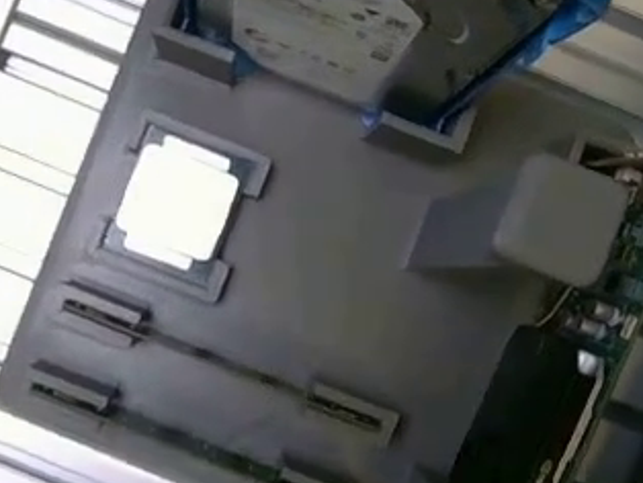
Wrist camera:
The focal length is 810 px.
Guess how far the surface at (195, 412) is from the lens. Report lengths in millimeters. About 334 mm
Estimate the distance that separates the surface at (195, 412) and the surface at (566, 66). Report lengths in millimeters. About 220 mm
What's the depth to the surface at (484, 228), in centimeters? About 23.6 cm
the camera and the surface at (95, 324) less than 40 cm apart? Yes
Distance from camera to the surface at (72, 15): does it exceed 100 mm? Yes
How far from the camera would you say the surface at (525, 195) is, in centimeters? About 21.3 cm
